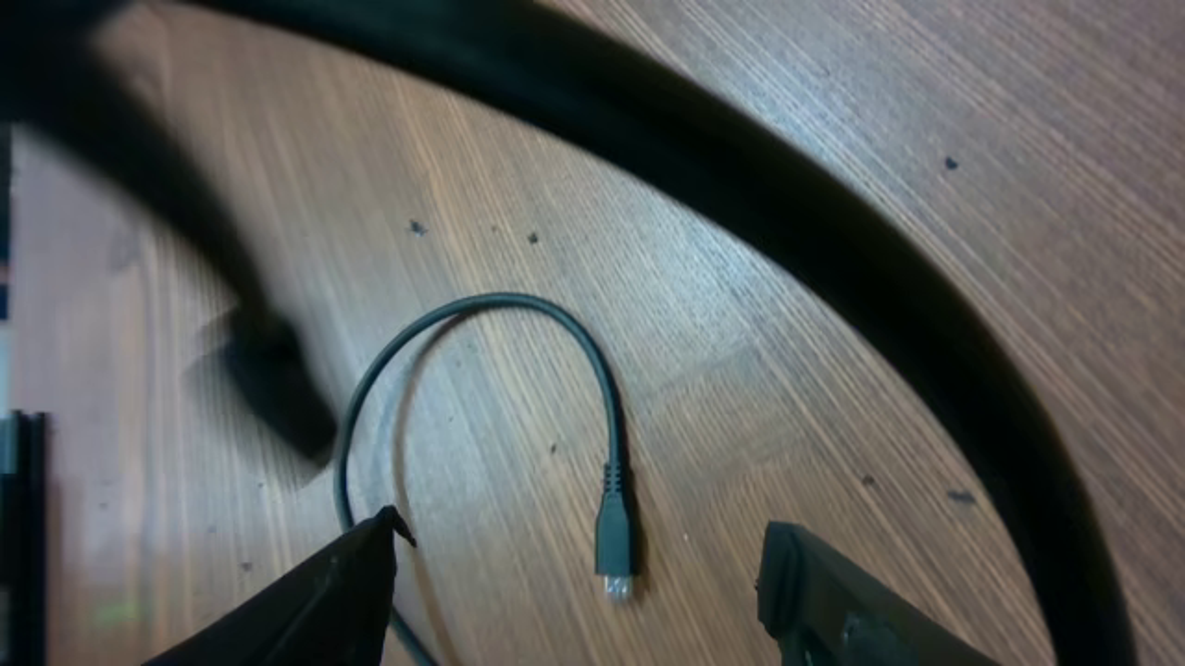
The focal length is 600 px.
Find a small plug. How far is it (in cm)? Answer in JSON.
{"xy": [615, 517], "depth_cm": 21.2}
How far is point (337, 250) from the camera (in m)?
0.33
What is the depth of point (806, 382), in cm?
19.9
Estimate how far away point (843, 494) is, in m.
0.19
